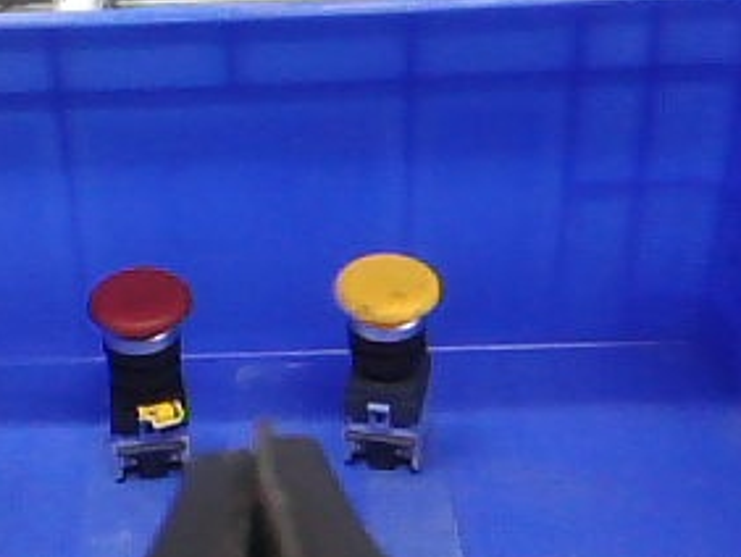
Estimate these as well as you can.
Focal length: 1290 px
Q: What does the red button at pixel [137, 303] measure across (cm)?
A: 3.7 centimetres
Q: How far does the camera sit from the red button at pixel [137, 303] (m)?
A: 0.474 metres
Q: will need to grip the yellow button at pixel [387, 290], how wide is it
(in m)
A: 0.038 metres
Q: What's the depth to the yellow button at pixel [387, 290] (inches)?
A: 18.5 inches
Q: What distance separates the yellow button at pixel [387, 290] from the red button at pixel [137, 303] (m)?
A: 0.091 metres
